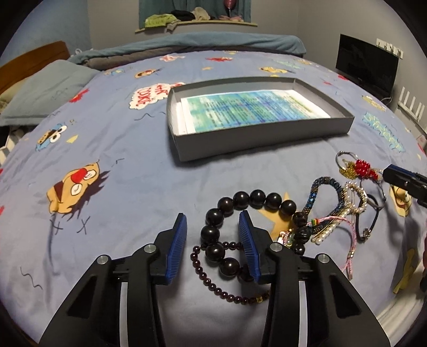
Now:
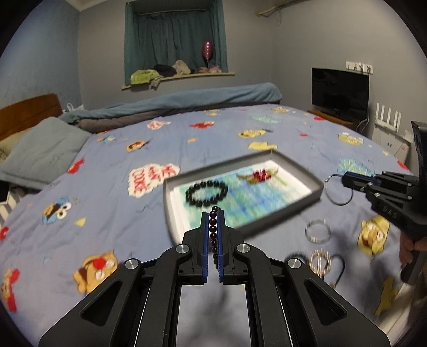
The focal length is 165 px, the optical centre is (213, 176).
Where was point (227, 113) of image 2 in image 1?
[247, 54]
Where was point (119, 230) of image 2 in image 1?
[110, 139]
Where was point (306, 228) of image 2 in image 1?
[336, 156]
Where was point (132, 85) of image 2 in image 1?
[146, 27]
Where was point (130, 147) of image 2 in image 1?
[139, 74]
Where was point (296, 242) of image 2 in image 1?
[326, 167]
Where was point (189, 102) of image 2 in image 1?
[207, 41]
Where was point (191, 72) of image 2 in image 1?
[211, 18]
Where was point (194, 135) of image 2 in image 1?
[210, 65]
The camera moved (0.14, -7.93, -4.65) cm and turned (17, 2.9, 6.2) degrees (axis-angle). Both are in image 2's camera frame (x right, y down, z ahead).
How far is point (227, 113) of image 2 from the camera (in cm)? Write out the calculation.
Match in image 1: (247, 54)
Lens distortion: too large to triangulate
Depth ≈ 100.0 cm
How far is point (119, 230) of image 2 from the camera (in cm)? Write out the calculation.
Match in image 1: (110, 139)
Lens distortion: too large to triangulate
Depth ≈ 27.2 cm
